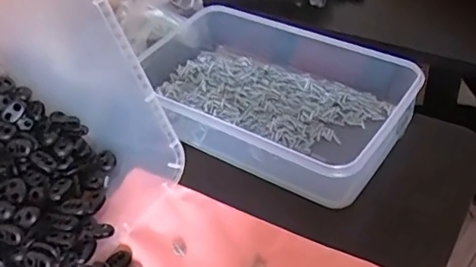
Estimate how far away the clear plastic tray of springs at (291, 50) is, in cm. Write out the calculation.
Endpoints: (140, 57), (395, 144)
Real size ≈ 23.3 cm
Size in pixels = √((395 - 140)² + (144 - 57)²) = 269 px
Focal length ≈ 510 px
Distance = focal length · real size / size in pixels = 510 · 23.3 / 269 = 44.2 cm
